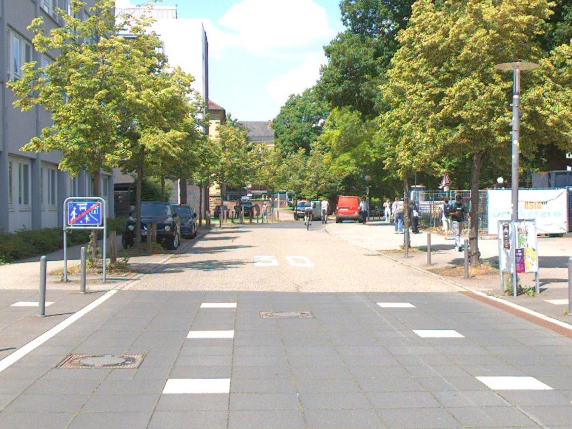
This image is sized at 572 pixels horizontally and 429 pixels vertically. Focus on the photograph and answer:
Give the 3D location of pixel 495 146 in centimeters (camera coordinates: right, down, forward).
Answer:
(444, -137, 1752)

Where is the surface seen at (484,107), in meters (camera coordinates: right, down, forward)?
(4.15, -2.12, 17.33)

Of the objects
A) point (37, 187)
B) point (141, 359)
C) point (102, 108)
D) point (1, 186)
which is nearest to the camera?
point (141, 359)

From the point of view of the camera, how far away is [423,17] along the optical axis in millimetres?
18392

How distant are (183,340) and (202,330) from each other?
634 mm

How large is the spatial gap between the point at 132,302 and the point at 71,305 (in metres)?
0.93

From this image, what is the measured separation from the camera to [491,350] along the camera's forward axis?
29.8ft

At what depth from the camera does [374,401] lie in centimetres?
679

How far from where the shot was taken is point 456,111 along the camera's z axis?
58.8 feet

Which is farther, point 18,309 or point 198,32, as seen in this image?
point 198,32

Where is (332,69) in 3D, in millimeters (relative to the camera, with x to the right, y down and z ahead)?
(2617, -7735, 46849)

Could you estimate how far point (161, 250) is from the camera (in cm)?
2709

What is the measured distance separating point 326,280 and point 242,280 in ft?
5.62

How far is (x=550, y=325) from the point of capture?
36.1 feet

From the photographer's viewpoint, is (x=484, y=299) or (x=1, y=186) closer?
(x=484, y=299)

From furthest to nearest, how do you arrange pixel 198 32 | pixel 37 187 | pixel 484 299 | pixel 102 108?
1. pixel 198 32
2. pixel 37 187
3. pixel 102 108
4. pixel 484 299

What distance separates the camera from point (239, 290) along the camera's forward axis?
15.2 m

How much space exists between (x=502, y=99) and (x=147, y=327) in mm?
10088

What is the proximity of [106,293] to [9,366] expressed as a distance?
644cm

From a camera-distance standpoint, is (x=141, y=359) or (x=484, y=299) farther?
(x=484, y=299)

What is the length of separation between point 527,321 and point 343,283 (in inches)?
226

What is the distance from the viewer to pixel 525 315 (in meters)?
12.1

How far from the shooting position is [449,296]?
1458cm
